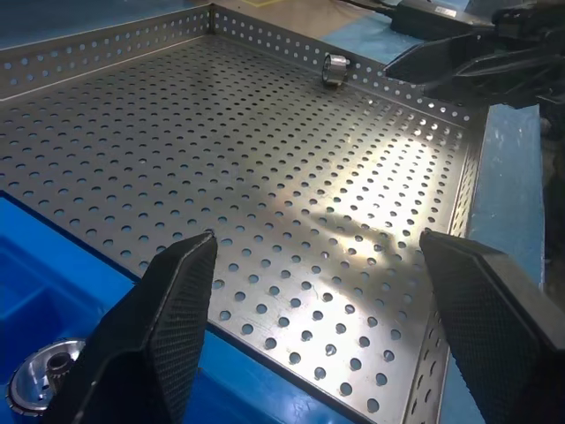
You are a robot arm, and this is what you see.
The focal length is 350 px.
The estimated depth of the point at (412, 223) from the camera is 0.274 m.
Checking the point at (74, 193) against the steel tray located at (266, 177), the farther from the camera turns out to be the steel tray located at (266, 177).
The estimated depth of the point at (336, 406) from the camera is 0.163 m.
Of the point at (328, 141) and the point at (386, 98), the camera is farther from the point at (386, 98).
Measured point to point, the point at (386, 98) and the steel tray located at (266, 177) are 0.242 m apart.
The distance from the camera to the point at (309, 336) comes out to 0.195 m.
